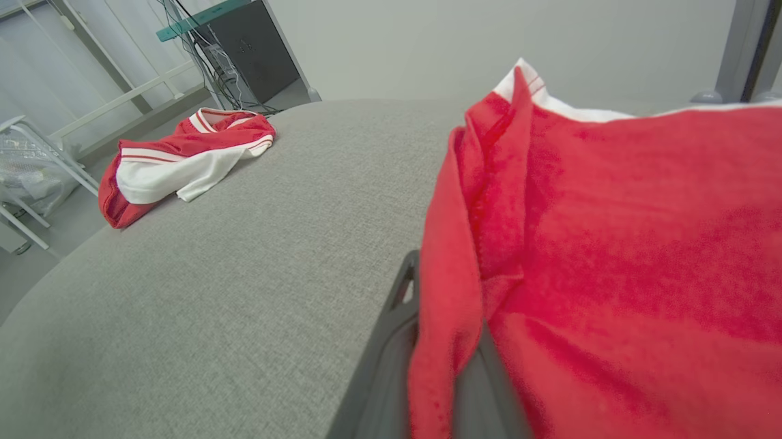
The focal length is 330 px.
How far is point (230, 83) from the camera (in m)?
1.823
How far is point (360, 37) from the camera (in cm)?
74.2
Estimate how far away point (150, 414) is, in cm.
16.5
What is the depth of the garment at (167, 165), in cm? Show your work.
Actual size ≈ 19.5 cm
Opposite edges: (98, 193), (270, 124)
Size in pixels = √((270 − 98)² + (193 − 124)²) = 185 px
Distance from the camera = focal length × actual size / size in pixels = 330 × 19.5 / 185 = 34.8 cm
